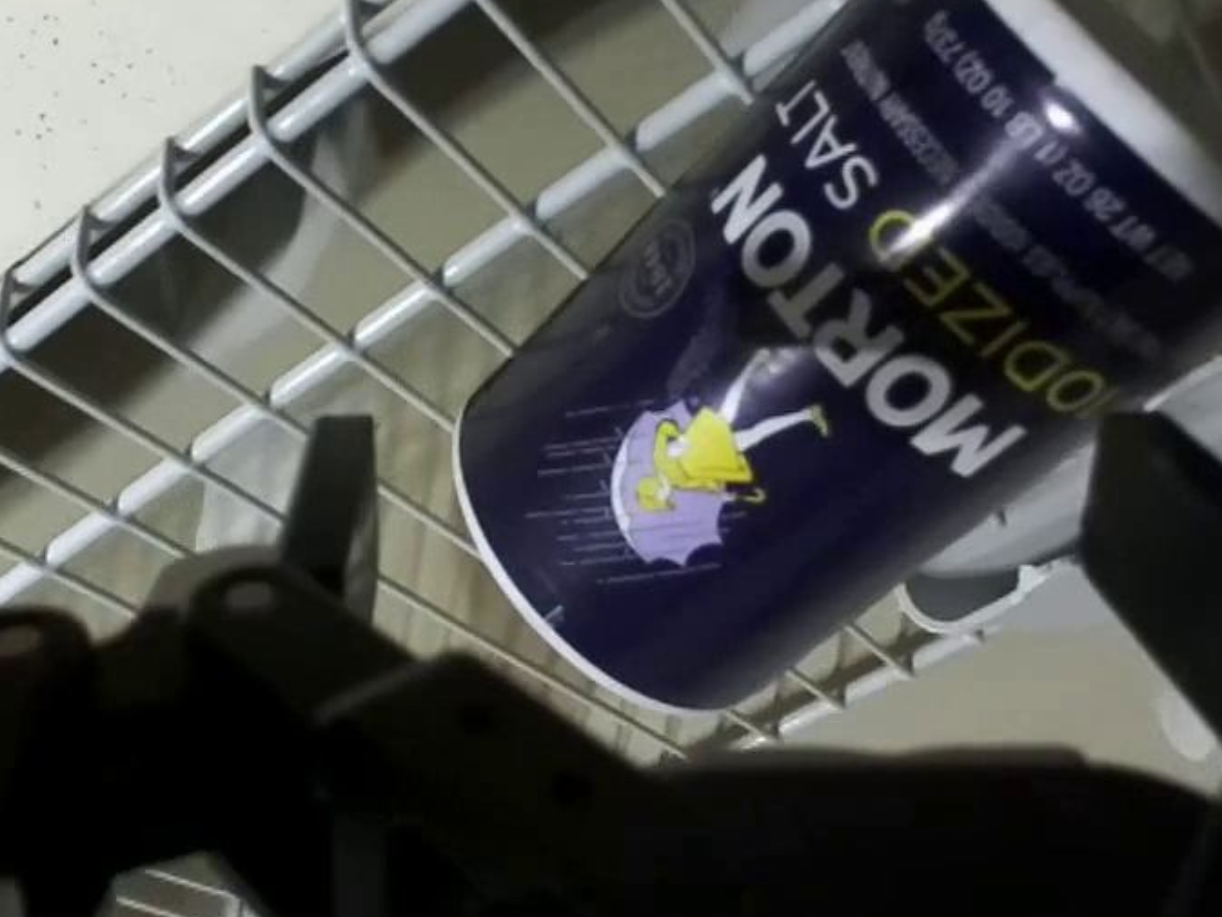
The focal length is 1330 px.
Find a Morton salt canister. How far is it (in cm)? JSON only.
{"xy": [966, 240], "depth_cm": 19.2}
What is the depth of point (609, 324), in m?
0.234
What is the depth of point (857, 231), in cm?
20.0
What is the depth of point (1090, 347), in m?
0.193
